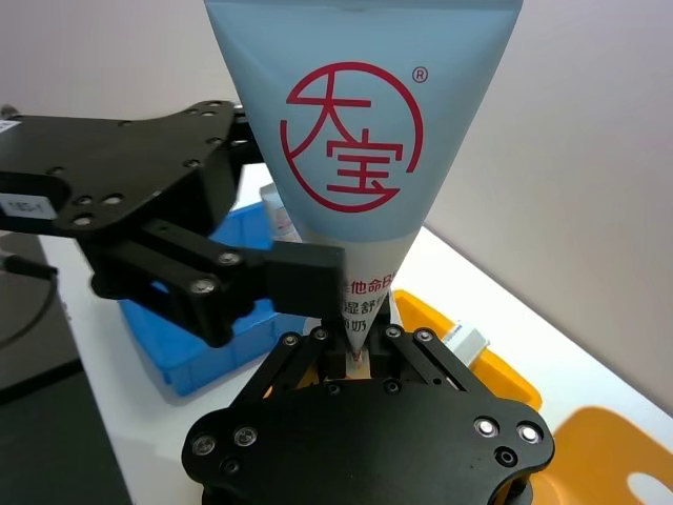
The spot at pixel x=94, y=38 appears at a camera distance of 74.9 centimeters.
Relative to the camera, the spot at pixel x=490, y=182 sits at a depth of 56.3 centimeters.
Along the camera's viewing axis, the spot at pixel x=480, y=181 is 57.8 centimeters out.
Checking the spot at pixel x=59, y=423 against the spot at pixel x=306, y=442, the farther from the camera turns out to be the spot at pixel x=59, y=423.
